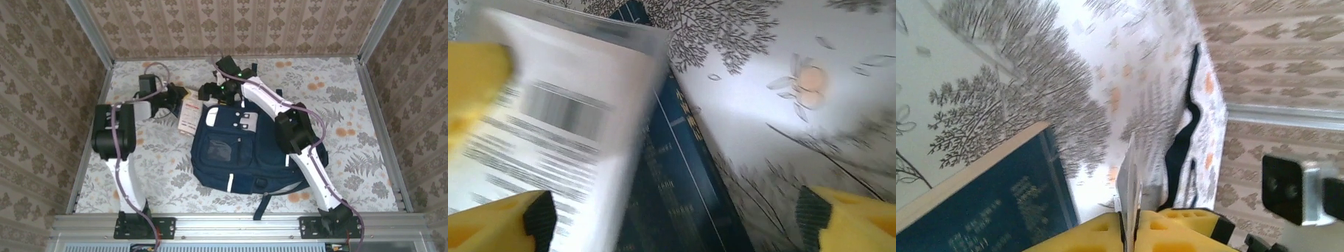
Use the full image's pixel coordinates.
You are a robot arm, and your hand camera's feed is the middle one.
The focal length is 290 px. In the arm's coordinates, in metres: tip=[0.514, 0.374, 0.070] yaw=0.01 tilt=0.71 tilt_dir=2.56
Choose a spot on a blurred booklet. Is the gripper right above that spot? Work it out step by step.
Blurred booklet: pixel (560, 129)
Spot straight below the gripper: (735, 163)
Error right in the image ≈ -0.045 m
Error up in the image ≈ 0.020 m
Image right, in the arm's axes = (cos(yaw), sin(yaw)) = (cos(0.01), sin(0.01)) = (1.000, 0.010)
Image up, in the arm's axes = (-sin(yaw), cos(yaw)) = (-0.010, 1.000)
Move = error right × image right + error up × image up = -0.045 × (1.000, 0.010) + 0.020 × (-0.010, 1.000) = (-0.045, 0.020) m
New position = tip + move = (0.514, 0.374) + (-0.045, 0.020) = (0.469, 0.394) m
Distance to move = √((-0.045)² + 0.020²) = 0.049 m
Lined up (within 0.02 m)? 0.049 ≥ 0.02, so no
